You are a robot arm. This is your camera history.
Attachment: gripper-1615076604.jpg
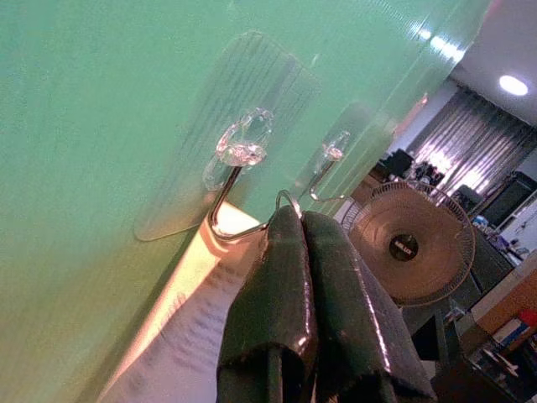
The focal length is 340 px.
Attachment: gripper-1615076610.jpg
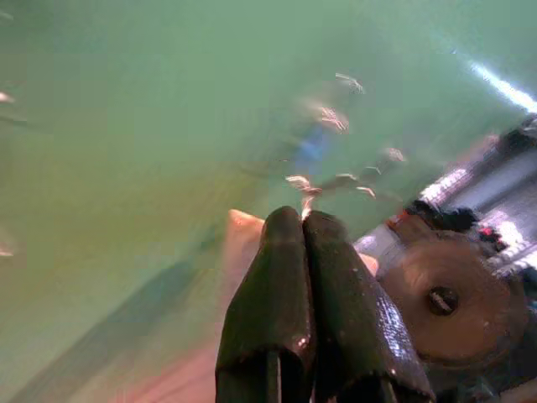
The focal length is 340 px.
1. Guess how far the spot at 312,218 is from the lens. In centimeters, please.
9.1 centimetres
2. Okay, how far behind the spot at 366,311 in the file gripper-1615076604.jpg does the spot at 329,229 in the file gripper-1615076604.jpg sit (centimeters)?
2.2 centimetres
